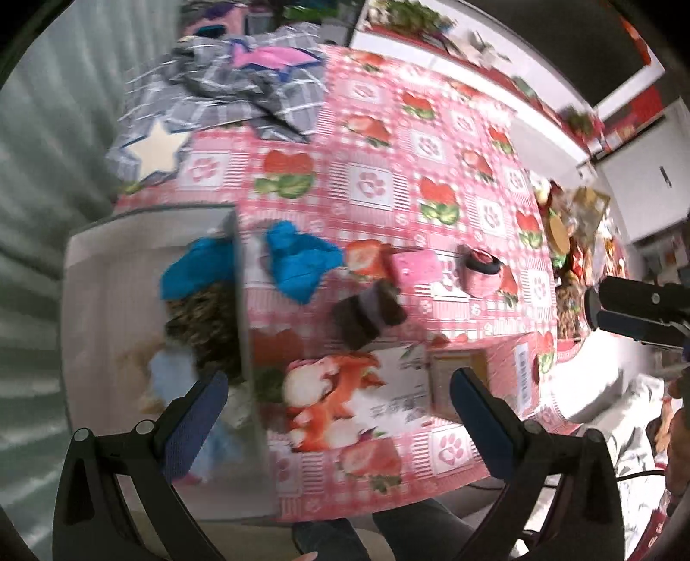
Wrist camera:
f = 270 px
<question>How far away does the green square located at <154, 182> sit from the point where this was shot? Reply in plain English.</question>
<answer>There isn't a green square in this view.</answer>
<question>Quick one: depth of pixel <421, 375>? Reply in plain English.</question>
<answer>Roughly 256 millimetres.</answer>
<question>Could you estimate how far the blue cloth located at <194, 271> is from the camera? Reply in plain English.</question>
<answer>The blue cloth located at <194, 271> sits about 236 millimetres away.</answer>
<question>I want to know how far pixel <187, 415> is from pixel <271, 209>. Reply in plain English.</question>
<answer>About 293 millimetres apart.</answer>
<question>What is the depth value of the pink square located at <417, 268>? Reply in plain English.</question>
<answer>About 331 millimetres.</answer>
